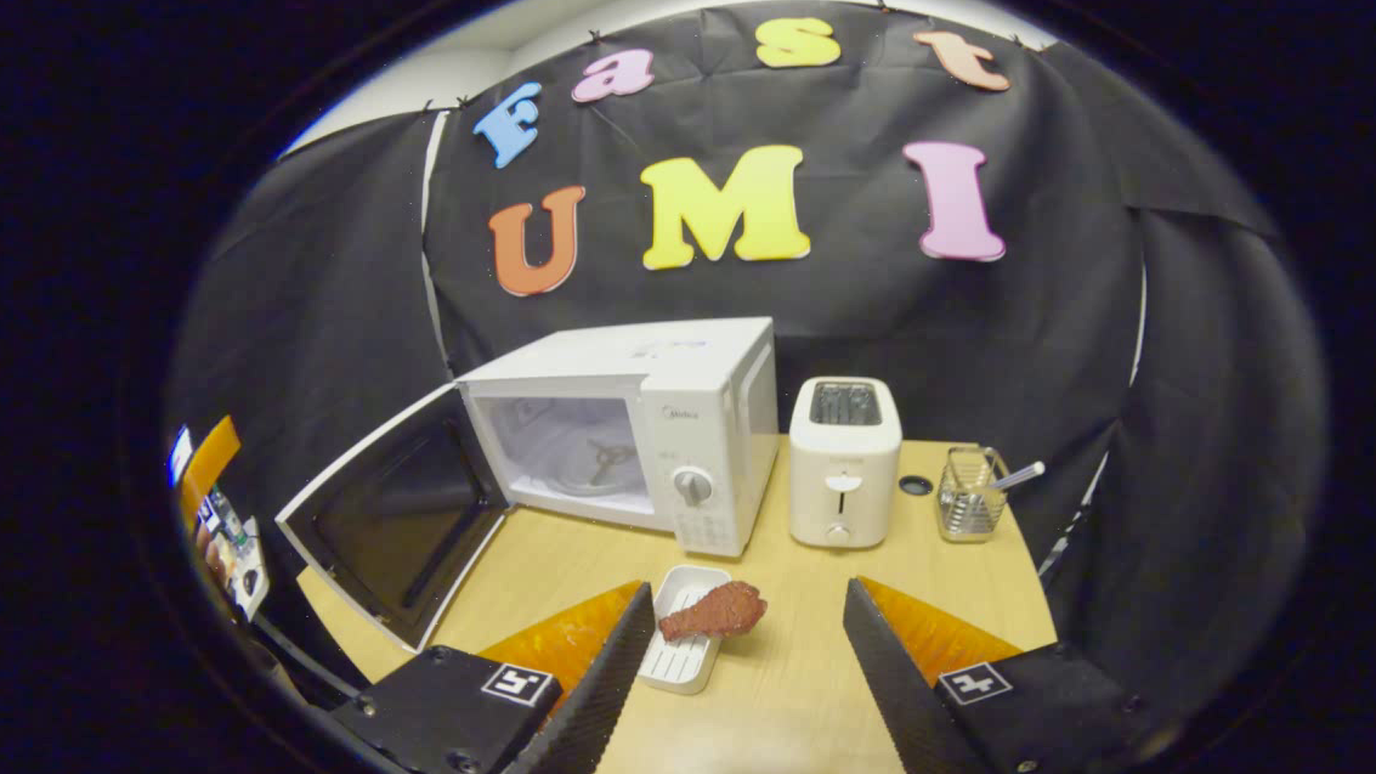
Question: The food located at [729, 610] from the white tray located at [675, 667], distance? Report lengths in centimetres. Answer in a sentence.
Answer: Taking depth into account, the food located at [729, 610] and the white tray located at [675, 667] are 10.5cm apart.

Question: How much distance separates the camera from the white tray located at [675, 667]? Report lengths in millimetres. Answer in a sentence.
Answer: Measured from the camera, the white tray located at [675, 667] is 304mm away.

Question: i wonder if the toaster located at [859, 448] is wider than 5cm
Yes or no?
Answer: yes

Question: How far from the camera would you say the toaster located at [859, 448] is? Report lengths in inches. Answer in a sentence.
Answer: The distance from the camera to the toaster located at [859, 448] is 15.1in.

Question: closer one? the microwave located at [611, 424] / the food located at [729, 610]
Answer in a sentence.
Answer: Of the microwave located at [611, 424] and the food located at [729, 610], the lower depth value goes to the food.

